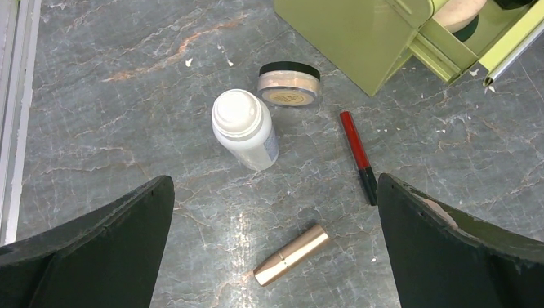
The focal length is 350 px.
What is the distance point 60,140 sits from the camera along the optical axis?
393 millimetres

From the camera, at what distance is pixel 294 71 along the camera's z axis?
1.063ft

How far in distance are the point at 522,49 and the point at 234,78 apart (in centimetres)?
26.6

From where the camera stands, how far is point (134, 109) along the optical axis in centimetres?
39.3

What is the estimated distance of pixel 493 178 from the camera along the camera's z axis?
1.165ft

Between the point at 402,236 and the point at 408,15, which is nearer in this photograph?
the point at 402,236

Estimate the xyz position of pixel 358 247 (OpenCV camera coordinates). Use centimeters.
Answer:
(8.7, 9.2, 35.3)

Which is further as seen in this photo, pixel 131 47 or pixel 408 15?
pixel 131 47

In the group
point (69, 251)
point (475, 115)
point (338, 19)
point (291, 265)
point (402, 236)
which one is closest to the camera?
point (69, 251)

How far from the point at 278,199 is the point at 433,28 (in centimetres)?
21.2

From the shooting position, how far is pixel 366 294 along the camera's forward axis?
345 mm

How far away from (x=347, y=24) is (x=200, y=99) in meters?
0.178

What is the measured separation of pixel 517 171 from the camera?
1.164 ft

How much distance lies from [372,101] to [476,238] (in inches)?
12.26

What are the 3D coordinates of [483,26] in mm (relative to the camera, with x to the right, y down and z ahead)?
(199, -119, 320)

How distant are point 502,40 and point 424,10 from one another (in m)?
0.070

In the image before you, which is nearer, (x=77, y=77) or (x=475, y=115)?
(x=475, y=115)

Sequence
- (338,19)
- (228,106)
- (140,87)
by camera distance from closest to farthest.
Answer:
1. (228,106)
2. (338,19)
3. (140,87)

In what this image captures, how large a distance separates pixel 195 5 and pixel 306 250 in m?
0.302

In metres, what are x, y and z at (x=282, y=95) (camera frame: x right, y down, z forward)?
(0.010, -0.058, 0.345)

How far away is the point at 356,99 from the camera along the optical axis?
0.378 meters

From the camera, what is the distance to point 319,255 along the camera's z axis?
0.355 metres

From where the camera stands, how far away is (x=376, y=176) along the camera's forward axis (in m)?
0.363
